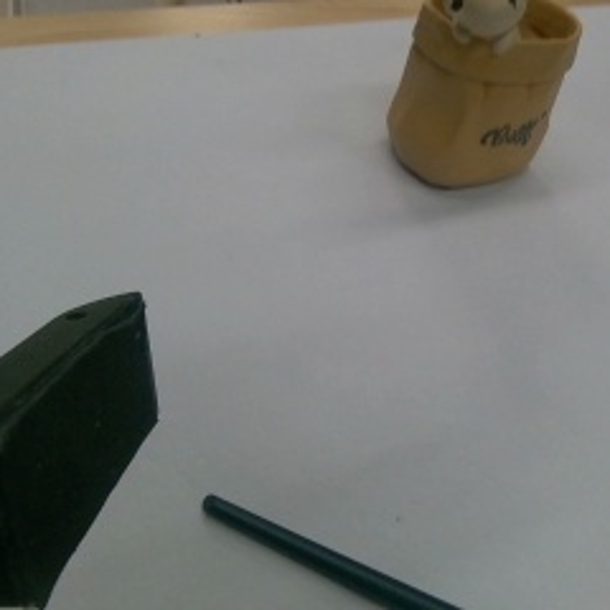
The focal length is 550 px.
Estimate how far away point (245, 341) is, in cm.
21.2
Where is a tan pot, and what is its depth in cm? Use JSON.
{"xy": [481, 97], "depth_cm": 25.1}
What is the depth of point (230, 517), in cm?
16.5
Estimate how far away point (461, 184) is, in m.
0.284
